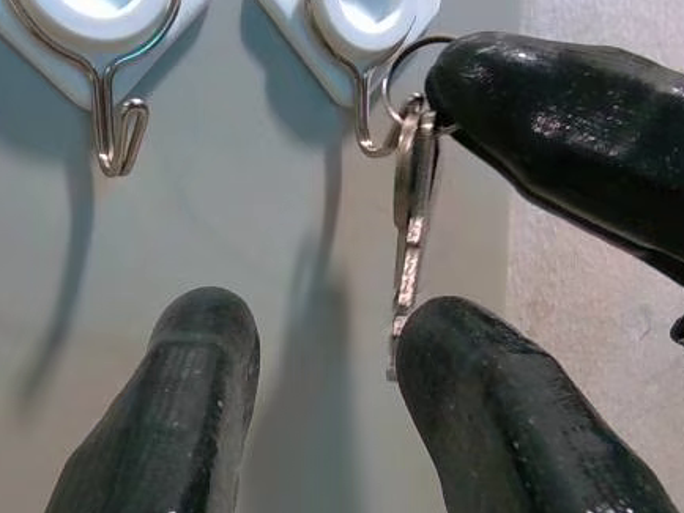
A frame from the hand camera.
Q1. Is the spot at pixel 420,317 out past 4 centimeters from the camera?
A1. Yep

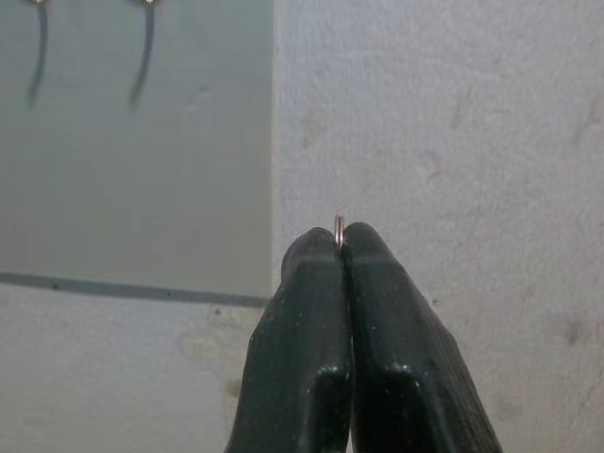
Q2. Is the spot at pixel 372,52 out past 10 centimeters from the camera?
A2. Yep

